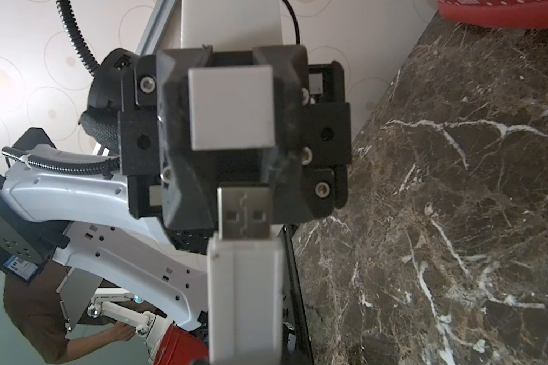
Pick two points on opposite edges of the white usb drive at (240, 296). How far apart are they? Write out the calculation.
Real span ~ 1.7 cm
Edges: (208, 296), (281, 296)
Span in pixels = 281 - 208 = 73 px
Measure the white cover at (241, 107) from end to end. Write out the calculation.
Real span ~ 1.8 cm
Edges: (189, 109), (274, 106)
Span in pixels = sqrt((274 - 189)**2 + (109 - 106)**2) = 85 px
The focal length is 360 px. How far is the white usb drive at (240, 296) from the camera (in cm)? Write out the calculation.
Distance from the camera = focal length * real span / span in pixels = 360 * 1.7 / 73 = 8.4 cm
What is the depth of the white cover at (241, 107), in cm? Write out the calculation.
Distance from the camera = focal length * real span / span in pixels = 360 * 1.8 / 85 = 7.6 cm
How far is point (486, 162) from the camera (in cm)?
35.2
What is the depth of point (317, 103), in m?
0.16
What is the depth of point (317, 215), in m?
0.16
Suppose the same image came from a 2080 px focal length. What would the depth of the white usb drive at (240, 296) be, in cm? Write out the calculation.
Distance from the camera = focal length * real span / span in pixels = 2080 * 1.7 / 73 = 48.4 cm
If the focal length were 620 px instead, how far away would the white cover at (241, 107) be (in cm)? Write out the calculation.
Distance from the camera = focal length * real span / span in pixels = 620 * 1.8 / 85 = 13.1 cm
